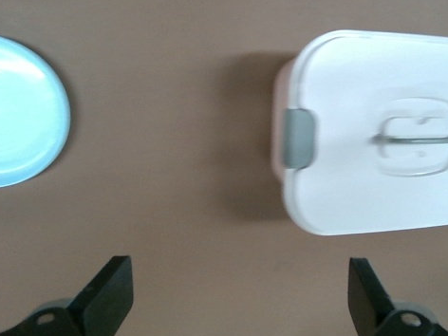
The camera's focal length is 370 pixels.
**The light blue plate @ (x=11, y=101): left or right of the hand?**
That's left.

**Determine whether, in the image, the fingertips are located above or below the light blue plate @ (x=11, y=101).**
In the image, the fingertips are below the light blue plate @ (x=11, y=101).

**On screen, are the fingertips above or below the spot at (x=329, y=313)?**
The fingertips appear above the spot at (x=329, y=313) in the camera image.

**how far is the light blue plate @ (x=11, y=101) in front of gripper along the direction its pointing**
About 29.2cm along the axis.

